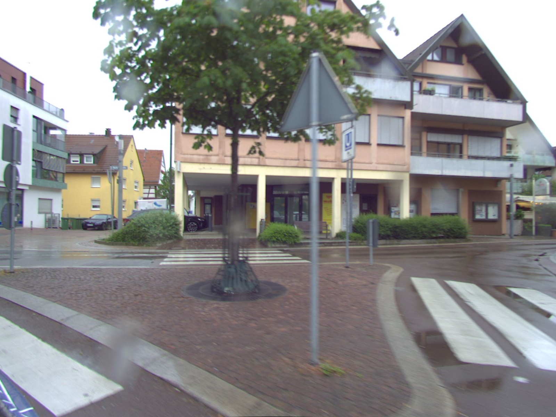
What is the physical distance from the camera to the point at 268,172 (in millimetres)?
16983

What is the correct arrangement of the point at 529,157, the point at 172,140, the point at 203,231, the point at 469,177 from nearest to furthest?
the point at 172,140
the point at 203,231
the point at 469,177
the point at 529,157

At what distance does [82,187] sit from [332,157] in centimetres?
3603

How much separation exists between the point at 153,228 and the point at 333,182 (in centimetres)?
1089

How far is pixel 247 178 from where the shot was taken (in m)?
18.7

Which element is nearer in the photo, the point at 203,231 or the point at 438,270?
the point at 438,270

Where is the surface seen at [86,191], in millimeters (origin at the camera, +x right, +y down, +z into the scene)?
(-23486, -2032, 42014)

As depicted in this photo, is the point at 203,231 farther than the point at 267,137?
Yes

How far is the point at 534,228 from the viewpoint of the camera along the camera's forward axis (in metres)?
25.4

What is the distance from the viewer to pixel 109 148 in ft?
147

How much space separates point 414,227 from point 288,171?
687 cm

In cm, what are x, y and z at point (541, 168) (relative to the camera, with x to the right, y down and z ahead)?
(2872, -430, 3825)

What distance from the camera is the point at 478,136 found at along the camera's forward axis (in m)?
23.3

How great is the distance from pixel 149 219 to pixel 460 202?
54.2 ft

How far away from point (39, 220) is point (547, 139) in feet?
161

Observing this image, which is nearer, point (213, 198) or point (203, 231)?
point (203, 231)

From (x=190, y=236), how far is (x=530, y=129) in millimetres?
35929

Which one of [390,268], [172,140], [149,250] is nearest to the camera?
[390,268]

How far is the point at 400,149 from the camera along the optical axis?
18.8 metres

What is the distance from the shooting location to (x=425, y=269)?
9120mm

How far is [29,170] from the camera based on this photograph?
28.1 m

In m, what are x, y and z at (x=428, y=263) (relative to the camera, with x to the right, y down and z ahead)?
(4.36, 1.57, 10.14)

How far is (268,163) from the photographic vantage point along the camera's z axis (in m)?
16.9
